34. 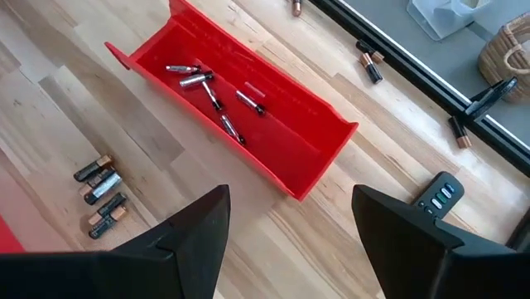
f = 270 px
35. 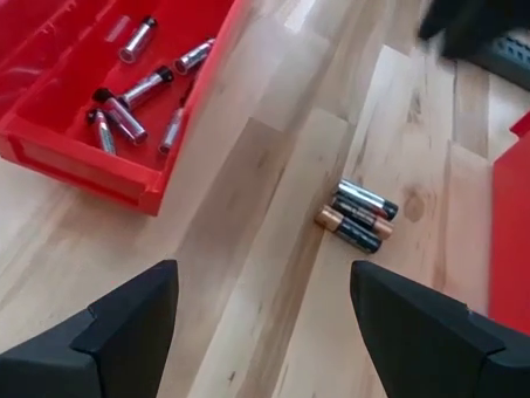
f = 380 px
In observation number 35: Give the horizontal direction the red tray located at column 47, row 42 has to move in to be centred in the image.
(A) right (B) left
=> (A) right
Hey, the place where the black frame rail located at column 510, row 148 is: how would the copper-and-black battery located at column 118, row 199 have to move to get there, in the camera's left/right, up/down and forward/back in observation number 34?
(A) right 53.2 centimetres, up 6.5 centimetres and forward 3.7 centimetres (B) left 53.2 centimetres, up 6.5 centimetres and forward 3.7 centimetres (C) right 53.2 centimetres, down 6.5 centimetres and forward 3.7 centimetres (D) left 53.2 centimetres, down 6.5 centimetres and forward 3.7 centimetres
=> (A) right 53.2 centimetres, up 6.5 centimetres and forward 3.7 centimetres
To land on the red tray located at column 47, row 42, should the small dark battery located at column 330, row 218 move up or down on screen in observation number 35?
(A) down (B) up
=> (B) up
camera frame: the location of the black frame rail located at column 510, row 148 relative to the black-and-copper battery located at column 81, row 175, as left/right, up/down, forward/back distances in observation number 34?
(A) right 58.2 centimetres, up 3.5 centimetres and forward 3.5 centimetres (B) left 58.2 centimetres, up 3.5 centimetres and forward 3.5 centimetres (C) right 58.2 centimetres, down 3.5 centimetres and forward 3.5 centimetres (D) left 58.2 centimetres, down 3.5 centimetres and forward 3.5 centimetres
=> (A) right 58.2 centimetres, up 3.5 centimetres and forward 3.5 centimetres
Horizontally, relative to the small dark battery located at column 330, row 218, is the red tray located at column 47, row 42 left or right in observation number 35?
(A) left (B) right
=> (A) left
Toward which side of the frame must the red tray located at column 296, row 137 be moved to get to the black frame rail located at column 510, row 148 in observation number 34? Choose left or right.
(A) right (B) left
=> (A) right
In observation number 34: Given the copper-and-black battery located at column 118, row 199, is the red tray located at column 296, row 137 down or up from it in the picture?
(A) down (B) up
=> (B) up
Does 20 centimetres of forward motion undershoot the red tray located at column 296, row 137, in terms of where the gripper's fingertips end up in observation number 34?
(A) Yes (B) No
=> (A) Yes
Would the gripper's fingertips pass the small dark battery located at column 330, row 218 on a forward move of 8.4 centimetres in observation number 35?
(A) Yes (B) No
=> (B) No
